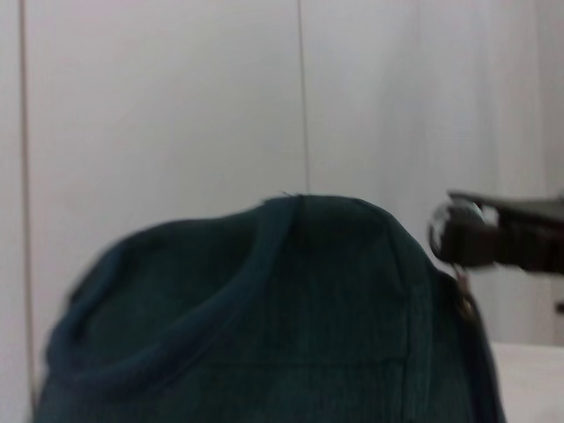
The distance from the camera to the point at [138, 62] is 21.2 inches.
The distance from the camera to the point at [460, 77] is 45.2 inches.
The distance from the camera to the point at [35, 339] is 17.7 inches.
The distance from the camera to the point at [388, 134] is 35.6 inches.
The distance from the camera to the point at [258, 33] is 26.5 inches.
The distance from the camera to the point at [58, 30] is 18.8 inches.
